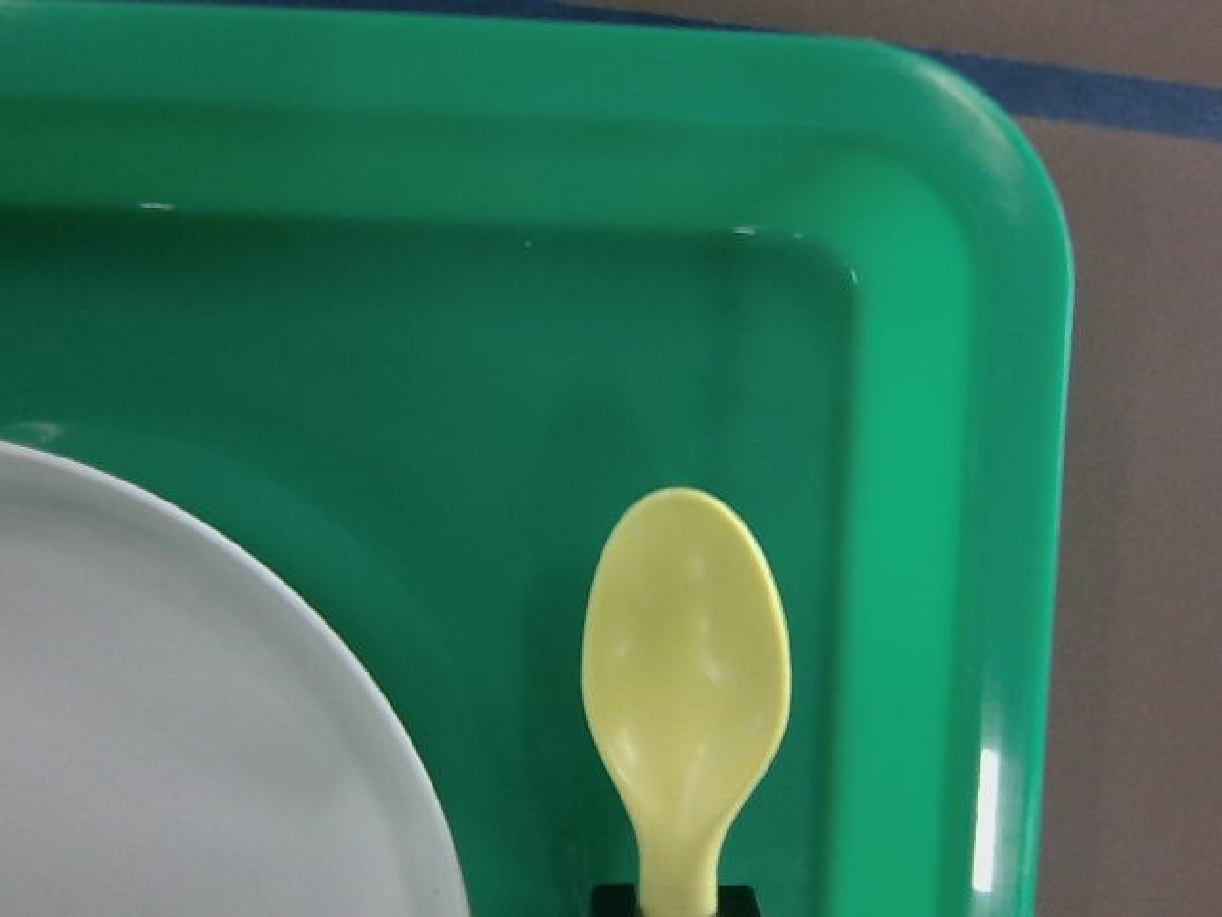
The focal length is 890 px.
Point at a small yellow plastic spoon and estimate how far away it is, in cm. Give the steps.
Pixel: (684, 669)
Edges: (583, 702), (791, 702)
Size in the image = 791 - 583 = 208 px
Real size ≈ 3.5 cm
Distance from the camera = focal length * real size / size in the image = 890 * 3.5 / 208 = 15.0 cm
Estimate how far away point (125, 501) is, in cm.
15.2
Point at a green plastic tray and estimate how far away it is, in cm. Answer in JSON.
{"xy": [936, 574], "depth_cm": 16.2}
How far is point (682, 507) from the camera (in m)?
0.15
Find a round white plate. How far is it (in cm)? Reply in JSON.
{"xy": [193, 726], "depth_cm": 16.0}
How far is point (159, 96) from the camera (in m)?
0.14
